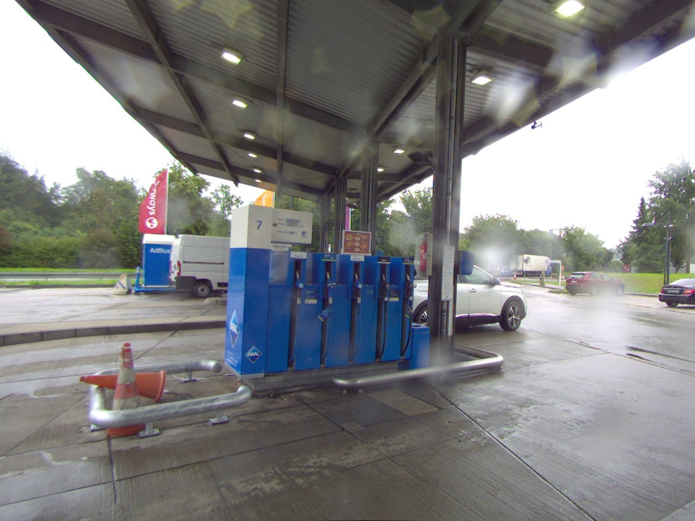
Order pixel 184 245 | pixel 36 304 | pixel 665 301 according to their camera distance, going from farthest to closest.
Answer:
pixel 665 301 → pixel 184 245 → pixel 36 304

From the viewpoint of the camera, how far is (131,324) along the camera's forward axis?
878cm

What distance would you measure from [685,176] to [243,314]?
56778mm

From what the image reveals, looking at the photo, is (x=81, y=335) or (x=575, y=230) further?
(x=575, y=230)

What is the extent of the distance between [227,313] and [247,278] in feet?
1.55

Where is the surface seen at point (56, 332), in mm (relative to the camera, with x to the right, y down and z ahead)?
(-5259, 1263, 8052)

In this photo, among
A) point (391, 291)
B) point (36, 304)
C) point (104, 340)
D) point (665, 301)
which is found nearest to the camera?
point (391, 291)

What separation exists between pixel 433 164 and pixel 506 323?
201 inches

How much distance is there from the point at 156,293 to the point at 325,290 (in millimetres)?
16117

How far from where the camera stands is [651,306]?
17.4 m

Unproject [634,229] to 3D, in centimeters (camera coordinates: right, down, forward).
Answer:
(3129, -321, 4494)

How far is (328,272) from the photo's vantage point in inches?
203

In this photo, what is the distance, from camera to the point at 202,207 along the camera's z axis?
44.1 metres

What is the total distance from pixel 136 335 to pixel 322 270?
489 centimetres

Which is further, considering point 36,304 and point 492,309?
point 36,304

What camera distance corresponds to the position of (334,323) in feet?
17.1

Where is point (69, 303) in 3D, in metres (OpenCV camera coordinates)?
(-8.49, 1.27, 13.57)

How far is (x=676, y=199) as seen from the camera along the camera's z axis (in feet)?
161

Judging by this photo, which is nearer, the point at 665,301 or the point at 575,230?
the point at 665,301

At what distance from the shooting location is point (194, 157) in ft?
67.1

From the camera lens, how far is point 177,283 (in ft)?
56.2

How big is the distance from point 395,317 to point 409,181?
53.2 ft

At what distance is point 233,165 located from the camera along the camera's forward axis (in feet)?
69.8
